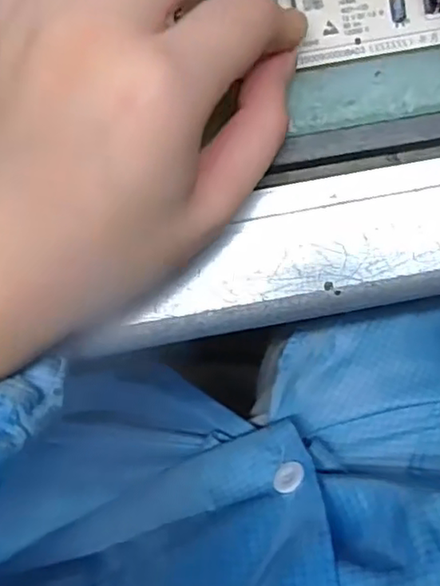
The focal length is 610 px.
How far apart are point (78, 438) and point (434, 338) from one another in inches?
10.96

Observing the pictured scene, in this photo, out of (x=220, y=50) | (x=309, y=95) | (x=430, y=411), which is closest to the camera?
(x=220, y=50)

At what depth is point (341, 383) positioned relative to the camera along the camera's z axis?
0.41 m

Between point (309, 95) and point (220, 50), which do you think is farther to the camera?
point (309, 95)

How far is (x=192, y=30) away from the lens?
162 millimetres

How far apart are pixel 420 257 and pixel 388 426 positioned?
0.757 ft

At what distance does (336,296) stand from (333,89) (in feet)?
0.25

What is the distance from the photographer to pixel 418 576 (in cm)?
26.8

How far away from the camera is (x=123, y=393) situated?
493 mm

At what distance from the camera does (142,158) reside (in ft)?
0.53

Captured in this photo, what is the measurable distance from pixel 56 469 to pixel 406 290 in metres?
0.36

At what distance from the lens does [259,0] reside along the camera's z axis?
172 millimetres

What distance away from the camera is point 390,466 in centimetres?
40.9

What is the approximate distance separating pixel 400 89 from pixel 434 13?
29 millimetres

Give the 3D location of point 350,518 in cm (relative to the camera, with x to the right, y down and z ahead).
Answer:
(7.2, 12.1, 32.5)

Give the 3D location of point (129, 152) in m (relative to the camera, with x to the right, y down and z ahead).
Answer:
(-0.022, -0.036, 0.161)

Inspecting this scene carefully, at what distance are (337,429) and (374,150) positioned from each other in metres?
0.25

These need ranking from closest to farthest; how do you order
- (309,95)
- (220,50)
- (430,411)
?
1. (220,50)
2. (309,95)
3. (430,411)

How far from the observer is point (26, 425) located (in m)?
0.19

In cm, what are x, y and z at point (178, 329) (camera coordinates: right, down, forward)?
(-1.3, 1.3, 22.2)

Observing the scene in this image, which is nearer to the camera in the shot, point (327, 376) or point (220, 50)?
point (220, 50)

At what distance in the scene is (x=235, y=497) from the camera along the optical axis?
0.38 m

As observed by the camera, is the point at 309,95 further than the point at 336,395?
No
